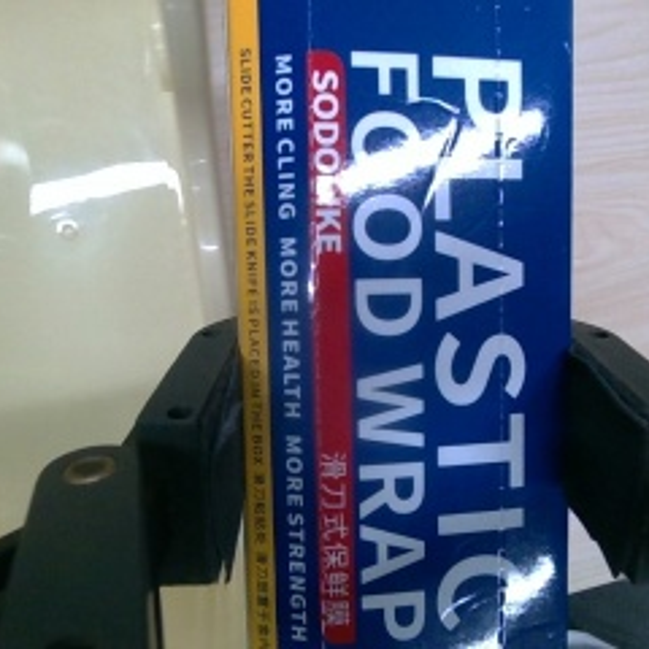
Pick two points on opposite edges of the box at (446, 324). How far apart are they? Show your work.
True span ≈ 5.0 cm
Endpoints: (242, 324), (569, 324)
Span in the image = 569 - 242 = 327 px
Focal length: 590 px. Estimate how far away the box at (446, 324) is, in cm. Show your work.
Distance = focal length * true span / span in the image = 590 * 5.0 / 327 = 9.0 cm
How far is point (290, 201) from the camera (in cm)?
8.4
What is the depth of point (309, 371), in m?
0.086
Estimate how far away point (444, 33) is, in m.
0.084
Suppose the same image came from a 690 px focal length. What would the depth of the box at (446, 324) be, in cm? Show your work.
Distance = focal length * true span / span in the image = 690 * 5.0 / 327 = 10.6 cm
